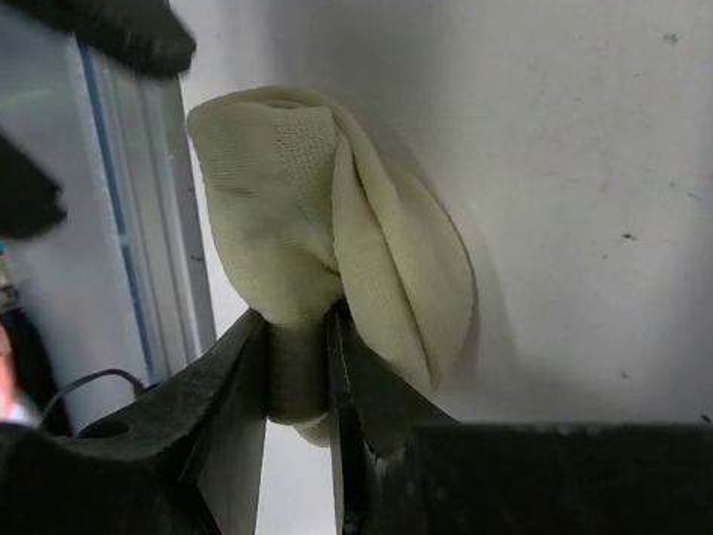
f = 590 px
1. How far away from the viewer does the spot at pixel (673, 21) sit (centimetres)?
8.0 centimetres.
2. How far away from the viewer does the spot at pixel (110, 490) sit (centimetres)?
4.6 centimetres.
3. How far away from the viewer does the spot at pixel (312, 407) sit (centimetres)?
13.9 centimetres.
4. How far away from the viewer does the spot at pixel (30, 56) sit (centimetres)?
32.6 centimetres.
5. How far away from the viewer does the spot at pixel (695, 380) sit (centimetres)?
9.4 centimetres.
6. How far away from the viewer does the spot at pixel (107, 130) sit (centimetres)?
25.8 centimetres.
